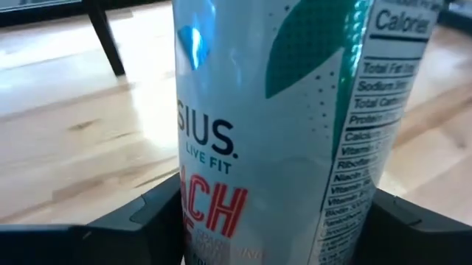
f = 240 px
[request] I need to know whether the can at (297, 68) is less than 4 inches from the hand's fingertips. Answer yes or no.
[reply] yes
